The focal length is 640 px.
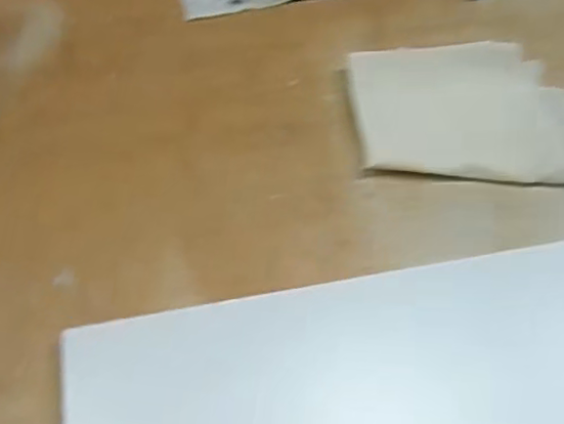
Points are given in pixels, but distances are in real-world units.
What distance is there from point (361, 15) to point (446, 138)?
142 mm

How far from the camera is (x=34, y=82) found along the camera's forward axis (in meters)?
0.521

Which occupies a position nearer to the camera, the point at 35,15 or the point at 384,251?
the point at 384,251

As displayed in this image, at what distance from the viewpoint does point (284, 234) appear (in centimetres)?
46.4

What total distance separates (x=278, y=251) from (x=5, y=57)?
0.295 meters

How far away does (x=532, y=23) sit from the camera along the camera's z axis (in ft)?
1.754

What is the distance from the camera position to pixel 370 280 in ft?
1.442

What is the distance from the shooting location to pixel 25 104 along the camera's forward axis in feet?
1.689

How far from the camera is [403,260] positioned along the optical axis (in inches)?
17.72

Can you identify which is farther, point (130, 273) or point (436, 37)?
point (436, 37)

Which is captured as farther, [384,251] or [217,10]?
[217,10]

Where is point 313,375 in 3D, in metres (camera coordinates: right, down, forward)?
(0.020, 0.105, 0.419)

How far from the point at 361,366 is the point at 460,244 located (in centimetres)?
11.2

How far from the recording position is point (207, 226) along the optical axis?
18.72 inches

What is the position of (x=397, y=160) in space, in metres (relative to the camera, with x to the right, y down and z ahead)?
(0.085, -0.038, 0.474)

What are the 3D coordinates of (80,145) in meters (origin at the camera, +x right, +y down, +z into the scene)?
(-0.163, -0.053, 0.501)

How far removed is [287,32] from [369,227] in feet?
0.630

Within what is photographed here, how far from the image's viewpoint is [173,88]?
52.2 cm

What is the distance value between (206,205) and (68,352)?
0.483ft

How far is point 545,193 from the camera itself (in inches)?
18.51

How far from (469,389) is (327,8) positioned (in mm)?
324
